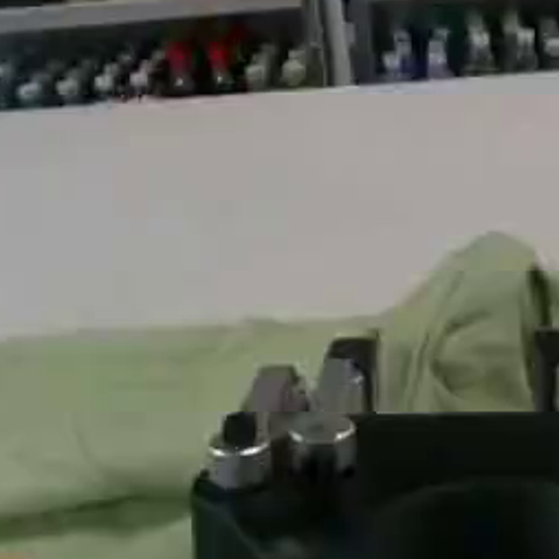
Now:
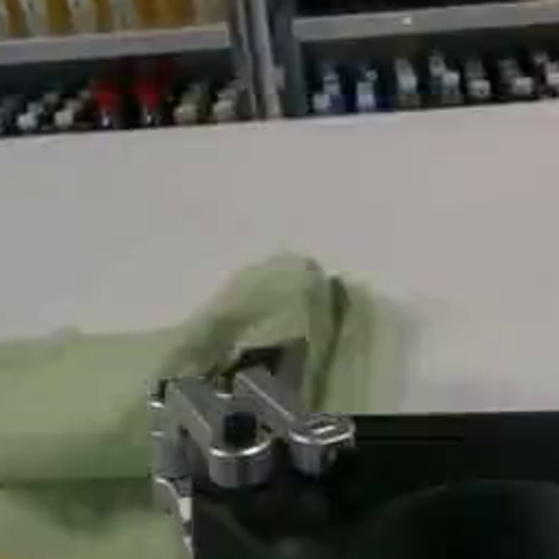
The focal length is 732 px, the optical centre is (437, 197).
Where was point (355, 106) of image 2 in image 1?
[426, 67]
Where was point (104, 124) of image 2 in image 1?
[177, 85]
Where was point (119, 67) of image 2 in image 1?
[191, 27]
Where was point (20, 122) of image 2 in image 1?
[98, 83]
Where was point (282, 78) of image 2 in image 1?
[353, 37]
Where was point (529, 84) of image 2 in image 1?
out of view
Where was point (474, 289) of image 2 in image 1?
out of view
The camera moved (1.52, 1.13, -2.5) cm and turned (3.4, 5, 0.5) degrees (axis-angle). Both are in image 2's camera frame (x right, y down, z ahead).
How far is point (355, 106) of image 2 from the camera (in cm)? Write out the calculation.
In image 1: (426, 67)
Lens distortion: small
With the camera's turn undone = (426, 67) rotated by (-3.4, -5, -0.5) degrees = (361, 111)
Disparity in x = 361 - 355 = 6 px, too small to triangulate
Depth by eye ~ 142.2 cm
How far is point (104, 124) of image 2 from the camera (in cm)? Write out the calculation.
In image 1: (177, 85)
Lens distortion: small
With the camera's turn undone = (177, 85) rotated by (-3.4, -5, -0.5) degrees = (104, 129)
Disparity in y = 129 - 124 = 5 px, too small to triangulate
Depth by eye ~ 133.5 cm
